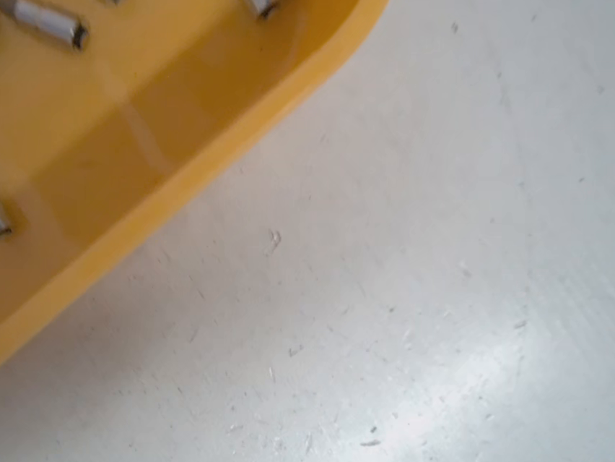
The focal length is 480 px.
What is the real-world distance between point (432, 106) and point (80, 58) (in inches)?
4.90

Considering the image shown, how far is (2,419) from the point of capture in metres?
0.155

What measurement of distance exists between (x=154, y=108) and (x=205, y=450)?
0.368 ft

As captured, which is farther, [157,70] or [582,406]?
[582,406]

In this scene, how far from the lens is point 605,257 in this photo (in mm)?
193

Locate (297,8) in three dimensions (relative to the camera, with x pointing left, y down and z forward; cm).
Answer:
(0.4, -7.1, 16.5)

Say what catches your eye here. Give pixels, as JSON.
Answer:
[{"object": "storage box", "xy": [185, 202]}]

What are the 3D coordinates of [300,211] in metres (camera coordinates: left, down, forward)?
(0.003, -0.006, 0.173)

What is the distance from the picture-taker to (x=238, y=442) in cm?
17.0

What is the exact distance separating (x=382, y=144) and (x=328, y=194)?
0.083ft

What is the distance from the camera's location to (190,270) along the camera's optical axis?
16.6cm

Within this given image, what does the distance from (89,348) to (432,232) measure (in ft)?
0.414

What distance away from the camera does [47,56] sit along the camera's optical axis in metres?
0.152

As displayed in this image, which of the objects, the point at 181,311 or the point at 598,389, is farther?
the point at 598,389

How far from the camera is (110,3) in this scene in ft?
0.511

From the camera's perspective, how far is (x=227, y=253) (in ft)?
0.553

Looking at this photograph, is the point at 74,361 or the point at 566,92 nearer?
the point at 74,361

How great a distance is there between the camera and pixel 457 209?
7.20 inches
